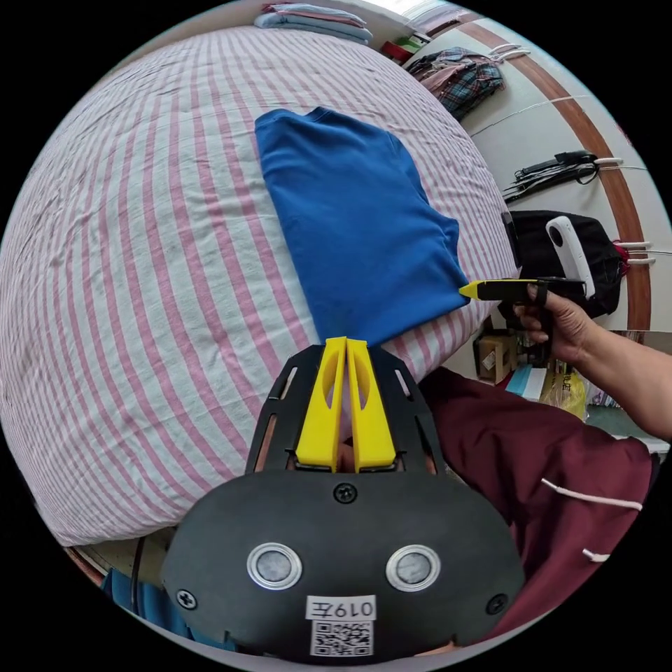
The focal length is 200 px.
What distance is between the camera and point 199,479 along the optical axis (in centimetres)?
15.6

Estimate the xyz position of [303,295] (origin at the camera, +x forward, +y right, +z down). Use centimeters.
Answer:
(21.8, -4.1, -5.2)

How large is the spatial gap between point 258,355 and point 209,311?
0.071m

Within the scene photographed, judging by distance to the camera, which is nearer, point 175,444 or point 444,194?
point 175,444

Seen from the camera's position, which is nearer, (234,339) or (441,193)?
(234,339)

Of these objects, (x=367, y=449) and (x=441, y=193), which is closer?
(x=367, y=449)

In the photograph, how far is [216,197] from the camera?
165mm

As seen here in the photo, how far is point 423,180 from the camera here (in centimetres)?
30.8

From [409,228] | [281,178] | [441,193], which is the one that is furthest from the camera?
[441,193]

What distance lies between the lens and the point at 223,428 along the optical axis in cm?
17.5

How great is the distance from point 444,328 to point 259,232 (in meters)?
0.312

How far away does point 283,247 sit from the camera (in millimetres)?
208

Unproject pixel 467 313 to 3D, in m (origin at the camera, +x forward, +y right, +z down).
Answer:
(0.350, 0.263, -0.056)

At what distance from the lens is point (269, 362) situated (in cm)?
20.2

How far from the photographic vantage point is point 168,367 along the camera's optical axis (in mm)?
157

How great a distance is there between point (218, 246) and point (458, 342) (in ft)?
1.330

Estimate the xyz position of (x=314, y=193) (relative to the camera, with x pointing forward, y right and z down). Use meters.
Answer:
(0.200, -0.030, -0.180)

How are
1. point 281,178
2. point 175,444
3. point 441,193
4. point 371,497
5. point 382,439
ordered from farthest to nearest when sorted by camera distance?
point 441,193
point 281,178
point 175,444
point 382,439
point 371,497

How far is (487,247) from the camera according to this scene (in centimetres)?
41.3

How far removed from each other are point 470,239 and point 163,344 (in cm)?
59.4

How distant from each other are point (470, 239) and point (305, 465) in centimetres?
53.0

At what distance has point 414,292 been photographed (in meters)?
0.259

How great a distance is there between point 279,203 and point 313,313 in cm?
13.7
